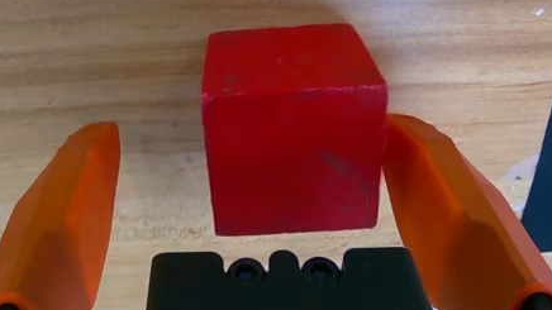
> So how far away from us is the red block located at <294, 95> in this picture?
10.1 centimeters
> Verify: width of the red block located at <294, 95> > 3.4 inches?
No
